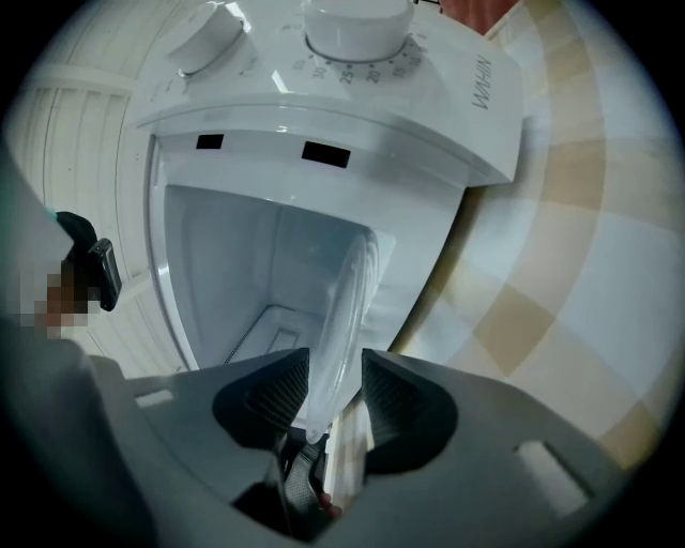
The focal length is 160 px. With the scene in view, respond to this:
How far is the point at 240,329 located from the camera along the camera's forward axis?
0.903 ft

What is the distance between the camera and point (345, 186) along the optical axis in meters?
0.07

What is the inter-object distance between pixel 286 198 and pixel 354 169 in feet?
0.13

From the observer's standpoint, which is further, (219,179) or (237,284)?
(237,284)

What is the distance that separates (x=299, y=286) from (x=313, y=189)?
1.084ft

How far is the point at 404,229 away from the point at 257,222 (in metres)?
0.28

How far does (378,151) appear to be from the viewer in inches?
2.57

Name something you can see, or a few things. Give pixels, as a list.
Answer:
- open white microwave (354,140)
- glass turntable plate (349,294)

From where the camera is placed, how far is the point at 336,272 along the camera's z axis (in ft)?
1.22

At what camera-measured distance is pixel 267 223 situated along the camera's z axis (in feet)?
0.99

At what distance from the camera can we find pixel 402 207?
76 mm

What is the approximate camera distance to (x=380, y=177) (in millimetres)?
71

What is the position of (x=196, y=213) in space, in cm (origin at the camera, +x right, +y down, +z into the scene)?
(-15.8, -6.3, 13.5)

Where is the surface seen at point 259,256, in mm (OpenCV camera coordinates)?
(-171, -31, 318)

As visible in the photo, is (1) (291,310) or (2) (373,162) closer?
(2) (373,162)

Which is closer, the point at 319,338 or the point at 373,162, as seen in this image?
the point at 373,162

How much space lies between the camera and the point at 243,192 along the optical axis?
0.08 metres
